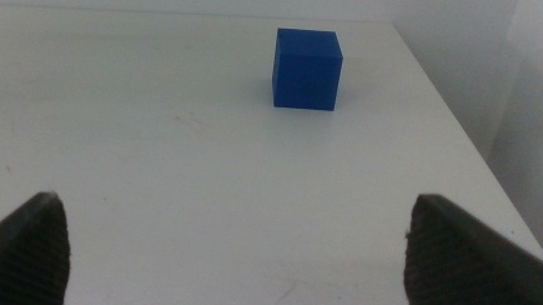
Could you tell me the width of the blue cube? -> The blue cube is approximately 52 mm in width.
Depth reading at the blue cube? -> Relative to the camera, the blue cube sits at a depth of 453 mm.
